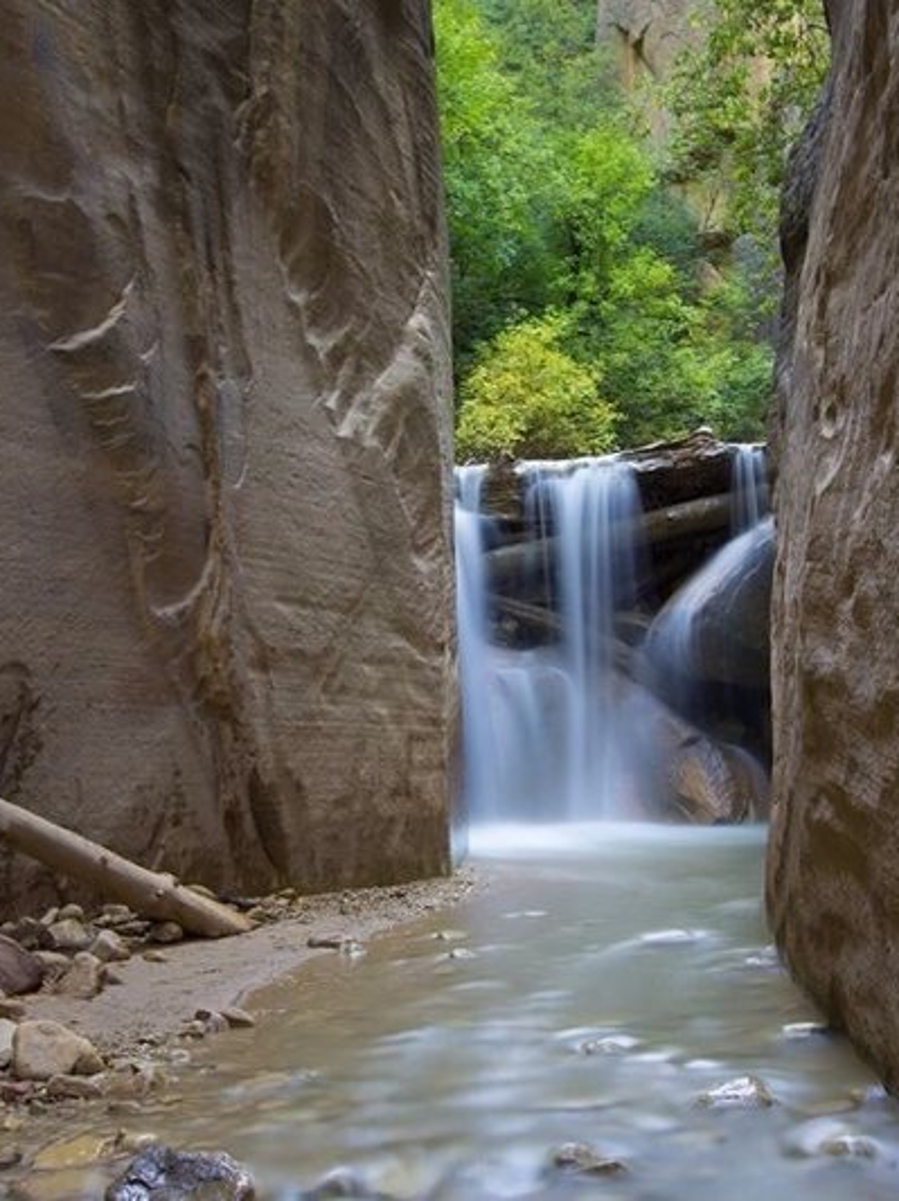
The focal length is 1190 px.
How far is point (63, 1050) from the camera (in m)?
2.738
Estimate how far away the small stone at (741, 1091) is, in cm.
257.4
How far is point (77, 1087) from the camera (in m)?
2.596
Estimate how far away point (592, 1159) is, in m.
2.252
